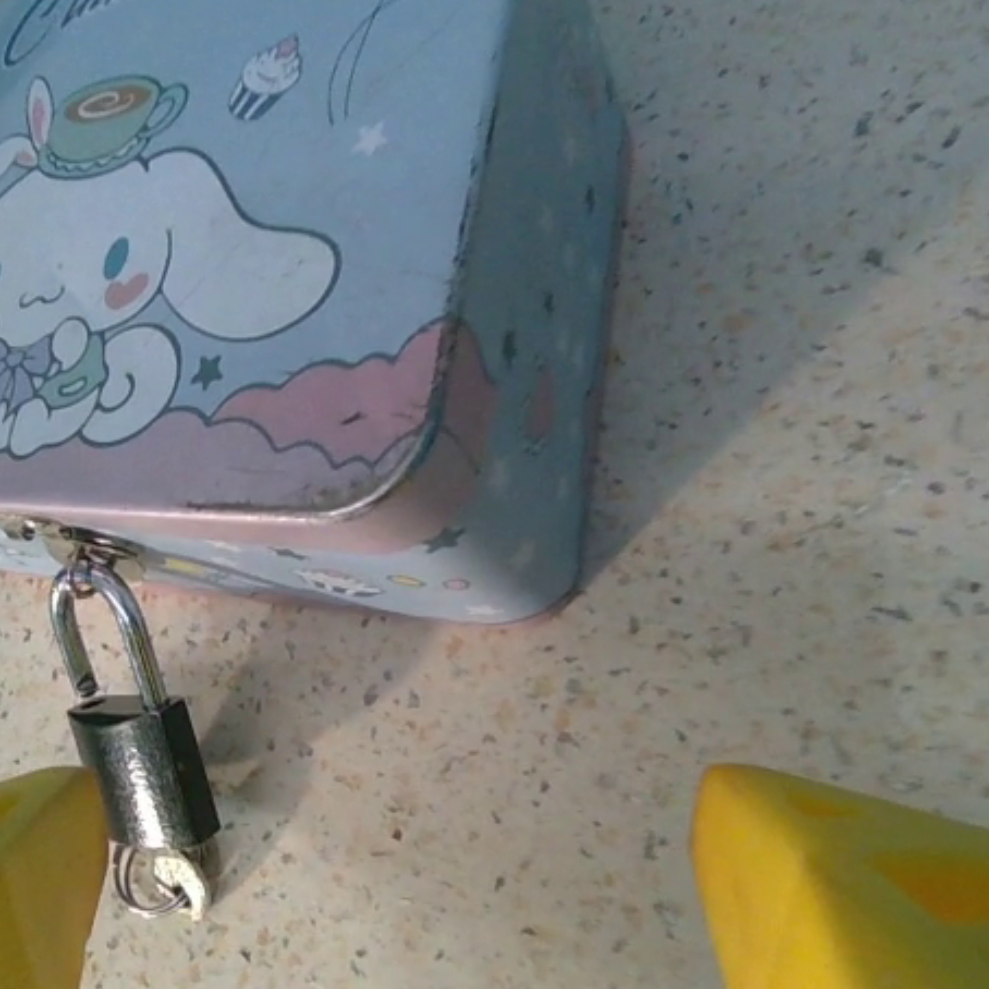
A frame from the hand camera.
### The padlock located at (x=142, y=759) gets reached by a sideways scan starting at the image centre if the scan goes which way, right or left?
left

### If the camera pans left, will the pale blue tin located at (x=229, y=247) drift toward the middle of the frame?
yes

